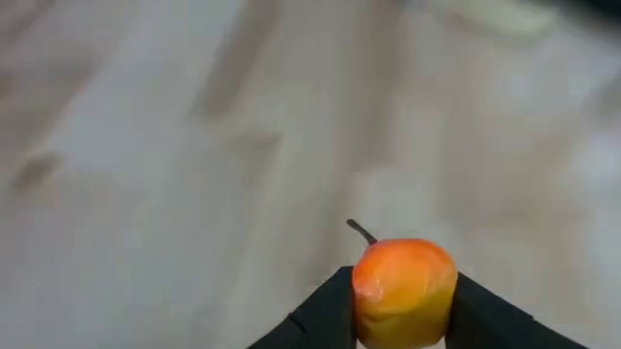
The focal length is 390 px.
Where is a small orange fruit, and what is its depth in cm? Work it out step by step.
Pixel: (403, 272)
Endpoints: (353, 288), (455, 280)
Size in the image = sqrt((455 - 353)**2 + (288 - 280)**2) = 102 px
Real size ~ 2.5 cm
Depth = focal length * real size / size in the image = 390 * 2.5 / 102 = 9.6 cm
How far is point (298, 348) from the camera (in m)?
0.06
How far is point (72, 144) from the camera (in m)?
0.16
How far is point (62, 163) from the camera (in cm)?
15.2
